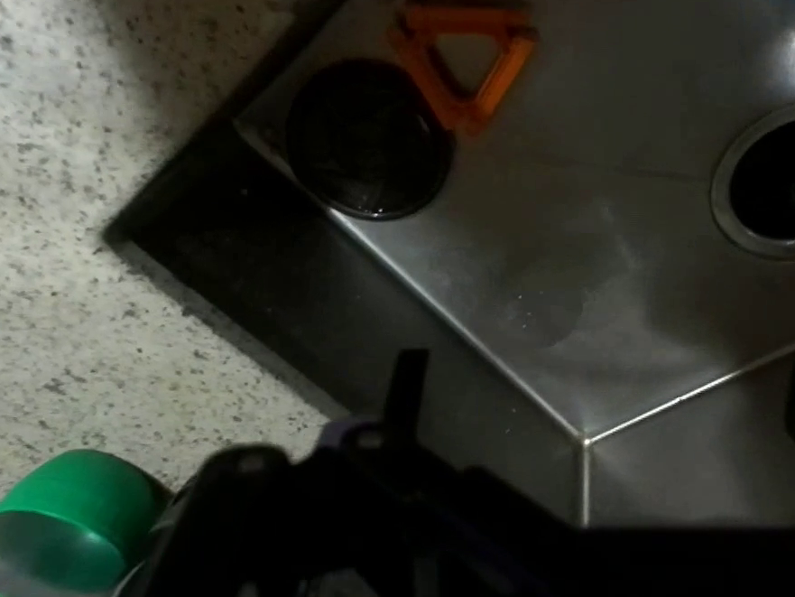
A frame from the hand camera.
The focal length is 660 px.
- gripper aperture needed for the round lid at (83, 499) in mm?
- roughly 81 mm
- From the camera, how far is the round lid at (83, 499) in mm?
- roughly 391 mm
